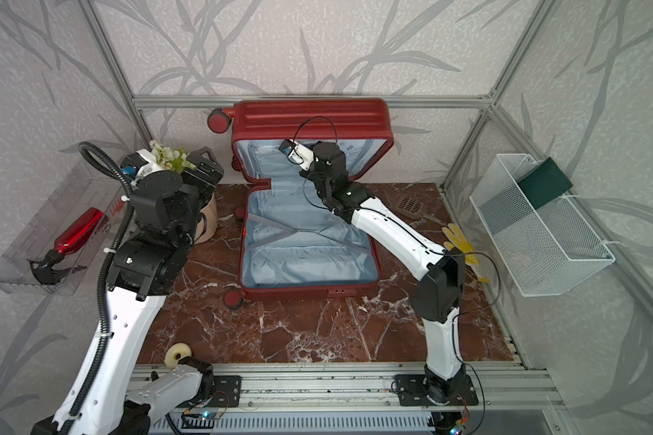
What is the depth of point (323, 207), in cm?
63.0
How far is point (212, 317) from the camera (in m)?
0.878
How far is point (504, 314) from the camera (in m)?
0.931
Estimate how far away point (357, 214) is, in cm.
58.6
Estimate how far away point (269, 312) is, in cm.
88.8
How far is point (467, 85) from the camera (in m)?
0.945
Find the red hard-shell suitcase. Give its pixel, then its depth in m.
(291, 236), 0.953 m
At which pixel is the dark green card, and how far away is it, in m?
(542, 184), 0.744 m
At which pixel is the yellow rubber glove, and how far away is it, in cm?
(458, 241), 105.4 cm
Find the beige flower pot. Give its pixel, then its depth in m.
(207, 222), 0.541 m
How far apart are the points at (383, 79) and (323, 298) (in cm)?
72.8
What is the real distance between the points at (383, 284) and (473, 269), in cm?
31.3
